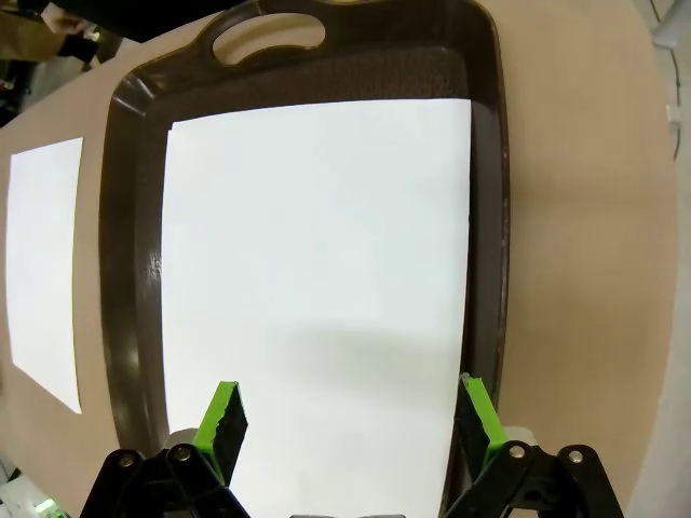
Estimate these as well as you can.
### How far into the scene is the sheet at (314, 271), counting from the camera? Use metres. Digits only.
0.221

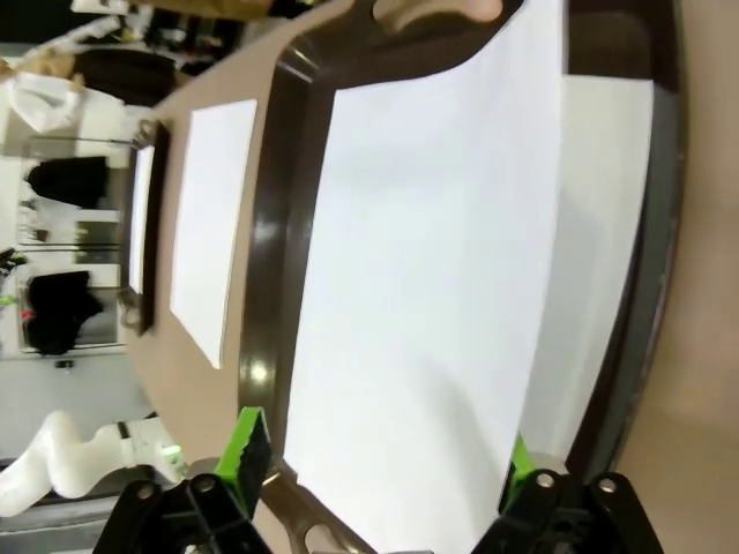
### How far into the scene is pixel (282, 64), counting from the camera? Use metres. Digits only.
0.286

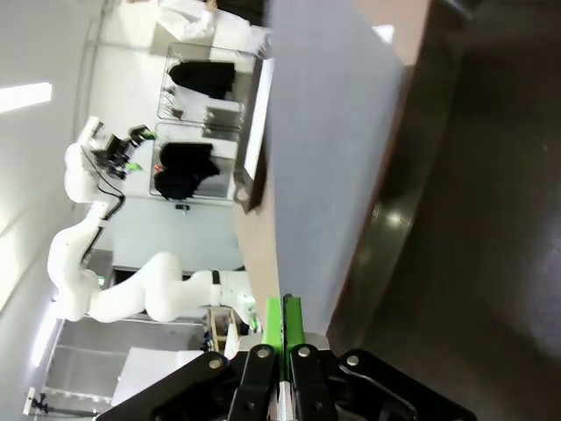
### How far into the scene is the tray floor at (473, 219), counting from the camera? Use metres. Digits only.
0.165

